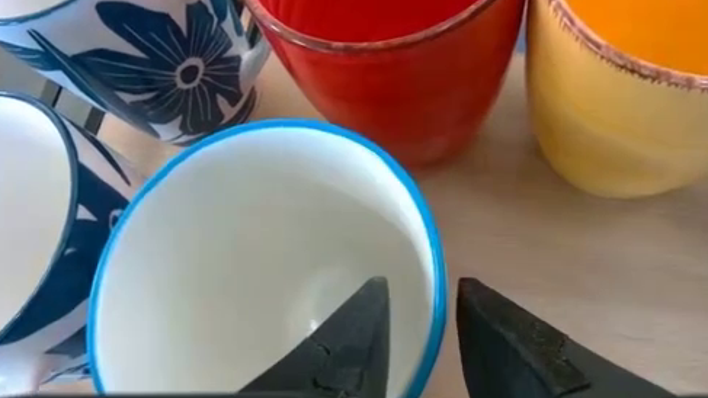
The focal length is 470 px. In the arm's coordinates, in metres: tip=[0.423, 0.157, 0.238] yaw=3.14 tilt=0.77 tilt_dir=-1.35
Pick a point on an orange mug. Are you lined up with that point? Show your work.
Orange mug: pixel (685, 37)
Spot straight below the gripper: (453, 347)
Gap right in the image ≈ 0.097 m
Gap up in the image ≈ 0.104 m
Image right, in the arm's axes = (cos(yaw), sin(yaw)) = (cos(3.14), sin(3.14)) = (-1.000, 0.002)
Image up, in the arm's axes = (-sin(yaw), cos(yaw)) = (-0.002, -1.000)
Move = gap right · image right + gap up · image up = 0.097 · (-1.000, 0.002) + 0.104 · (-0.002, -1.000) = (-0.097, -0.104) m
New position = tip + move = (0.423, 0.157) + (-0.097, -0.104) = (0.326, 0.053) m
Distance to move = √((-0.097)² + (-0.104)²) = 0.142 m
Lined up (within 0.02 m)? 0.142 ≥ 0.02, so no
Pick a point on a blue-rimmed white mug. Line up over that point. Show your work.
Blue-rimmed white mug: pixel (22, 188)
Spot straight below the gripper: (453, 347)
Gap right in the image ≈ -0.108 m
Gap up in the image ≈ 0.032 m
Image right, in the arm's axes = (cos(yaw), sin(yaw)) = (cos(3.14), sin(3.14)) = (-1.000, 0.002)
Image up, in the arm's axes = (-sin(yaw), cos(yaw)) = (-0.002, -1.000)
Move = gap right · image right + gap up · image up = -0.108 · (-1.000, 0.002) + 0.032 · (-0.002, -1.000) = (0.108, -0.032) m
New position = tip + move = (0.423, 0.157) + (0.108, -0.032) = (0.531, 0.125) m
Distance to move = √(0.108² + (-0.032)²) = 0.113 m
Already lined up (within 0.02 m)? 0.113 ≥ 0.02, so no
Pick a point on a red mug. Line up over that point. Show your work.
Red mug: pixel (387, 22)
Spot straight below the gripper: (453, 347)
Gap right in the image ≈ -0.016 m
Gap up in the image ≈ 0.127 m
Image right, in the arm's axes = (cos(yaw), sin(yaw)) = (cos(3.14), sin(3.14)) = (-1.000, 0.002)
Image up, in the arm's axes = (-sin(yaw), cos(yaw)) = (-0.002, -1.000)
Move = gap right · image right + gap up · image up = -0.016 · (-1.000, 0.002) + 0.127 · (-0.002, -1.000) = (0.016, -0.127) m
New position = tip + move = (0.423, 0.157) + (0.016, -0.127) = (0.439, 0.030) m
Distance to move = √(0.016² + (-0.127)²) = 0.128 m
Already lined up (within 0.02 m)? 0.128 ≥ 0.02, so no
